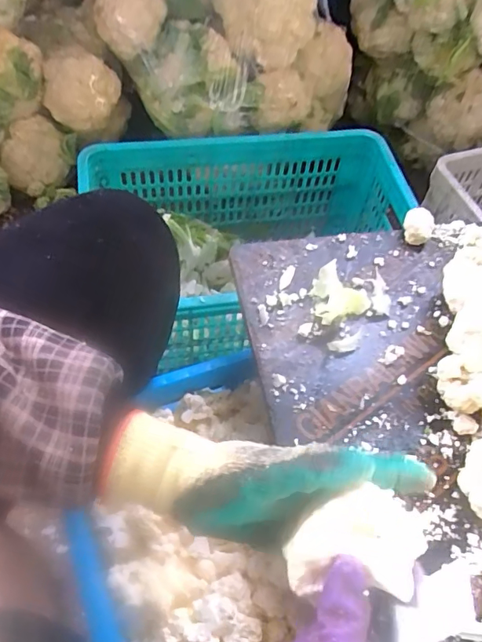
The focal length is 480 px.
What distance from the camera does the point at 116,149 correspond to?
0.87 meters

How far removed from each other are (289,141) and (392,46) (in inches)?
16.43

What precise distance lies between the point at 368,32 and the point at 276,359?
3.106ft

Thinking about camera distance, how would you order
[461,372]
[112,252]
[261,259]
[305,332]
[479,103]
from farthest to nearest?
[479,103]
[261,259]
[305,332]
[461,372]
[112,252]

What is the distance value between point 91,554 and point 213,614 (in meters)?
0.15

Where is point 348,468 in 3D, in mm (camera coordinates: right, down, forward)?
(61, 86, 266)

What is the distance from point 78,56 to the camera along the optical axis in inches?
46.42

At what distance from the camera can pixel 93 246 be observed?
1.257ft

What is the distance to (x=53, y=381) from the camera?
30.8 cm

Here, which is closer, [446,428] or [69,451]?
[69,451]

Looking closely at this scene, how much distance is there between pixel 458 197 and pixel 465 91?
1.018 feet

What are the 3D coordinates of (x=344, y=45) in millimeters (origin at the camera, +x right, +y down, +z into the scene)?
(218, -574, 1141)

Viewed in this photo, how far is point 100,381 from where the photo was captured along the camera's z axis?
0.31 metres

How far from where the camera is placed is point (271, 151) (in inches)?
35.98

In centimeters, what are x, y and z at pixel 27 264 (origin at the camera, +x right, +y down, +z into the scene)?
(-17.2, -4.0, 39.2)

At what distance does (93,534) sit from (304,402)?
27.7 centimetres

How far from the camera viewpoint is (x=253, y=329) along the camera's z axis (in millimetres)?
530

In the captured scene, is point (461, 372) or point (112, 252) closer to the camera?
point (112, 252)

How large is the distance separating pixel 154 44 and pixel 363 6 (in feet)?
1.47

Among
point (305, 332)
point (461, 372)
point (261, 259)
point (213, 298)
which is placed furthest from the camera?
point (213, 298)

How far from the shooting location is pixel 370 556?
0.26 m

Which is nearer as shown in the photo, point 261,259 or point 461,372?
point 461,372

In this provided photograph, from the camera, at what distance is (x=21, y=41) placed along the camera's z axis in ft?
3.88
